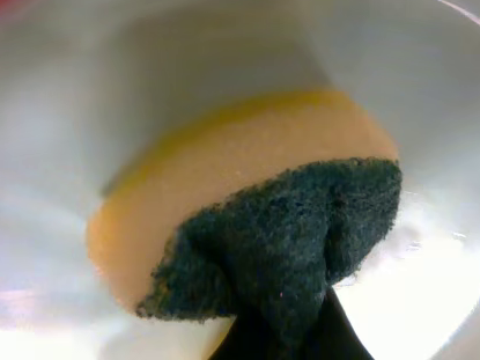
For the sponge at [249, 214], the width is 4.8 centimeters.
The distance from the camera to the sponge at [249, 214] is 7.3 centimeters.
